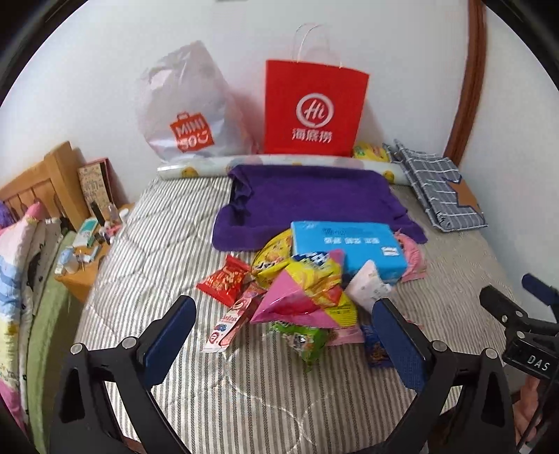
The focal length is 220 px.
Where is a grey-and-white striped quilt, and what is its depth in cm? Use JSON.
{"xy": [167, 222], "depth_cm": 36.2}
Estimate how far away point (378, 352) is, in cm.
21.3
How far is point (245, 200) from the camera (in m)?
0.406
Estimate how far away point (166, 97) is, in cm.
32.3
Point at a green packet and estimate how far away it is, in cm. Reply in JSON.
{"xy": [303, 341], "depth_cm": 19.2}
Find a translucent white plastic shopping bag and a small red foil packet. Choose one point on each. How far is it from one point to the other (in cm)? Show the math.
Translucent white plastic shopping bag: pixel (188, 111), depth ≈ 36.5 cm
Small red foil packet: pixel (224, 283), depth ≈ 25.6 cm
Difference in the image plane ≈ 34.8 cm
Depth difference = 36.5 - 25.6 = 10.9 cm
Straight-line distance = sqrt(difference in the image plane^2 + depth difference^2) = sqrt(34.8^2 + 10.9^2) = 36.5 cm
